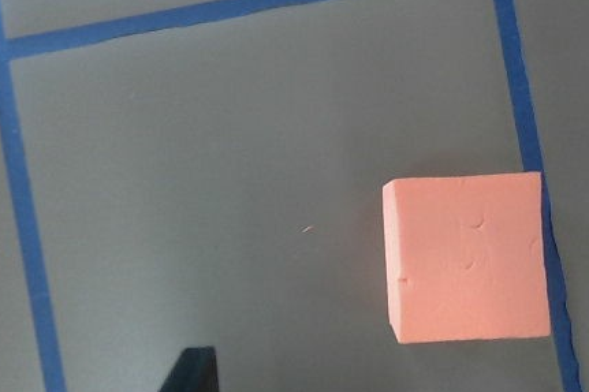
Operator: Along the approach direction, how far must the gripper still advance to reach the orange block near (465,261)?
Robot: Approx. 3.4 in.
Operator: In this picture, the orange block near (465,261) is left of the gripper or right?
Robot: Right.
